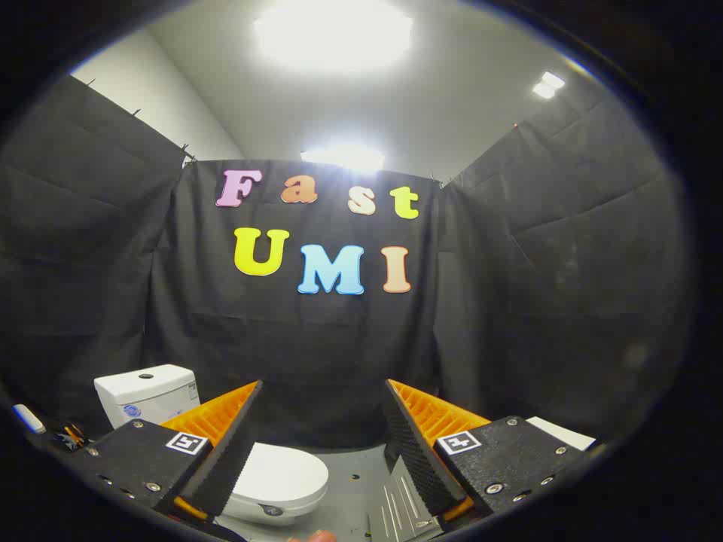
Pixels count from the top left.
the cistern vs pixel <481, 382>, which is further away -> pixel <481, 382>
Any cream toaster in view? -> No
